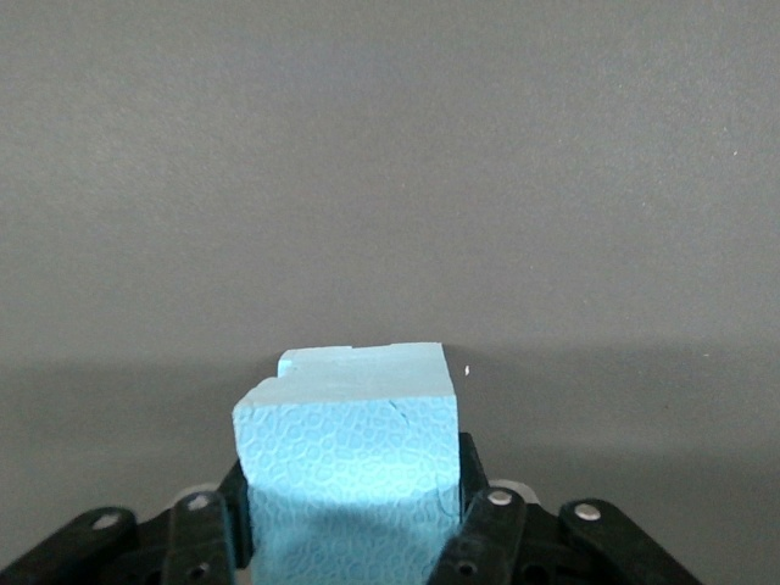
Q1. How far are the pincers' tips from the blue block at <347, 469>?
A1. ~4.1 cm

